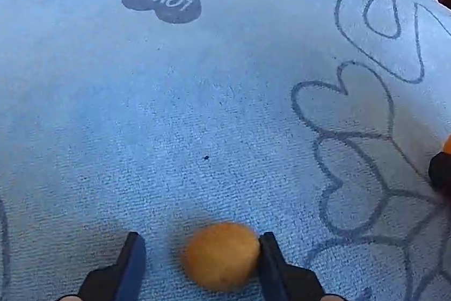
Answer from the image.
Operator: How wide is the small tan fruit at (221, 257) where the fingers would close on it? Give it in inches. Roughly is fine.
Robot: 1
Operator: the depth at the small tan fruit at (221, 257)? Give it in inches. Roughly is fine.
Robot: 4
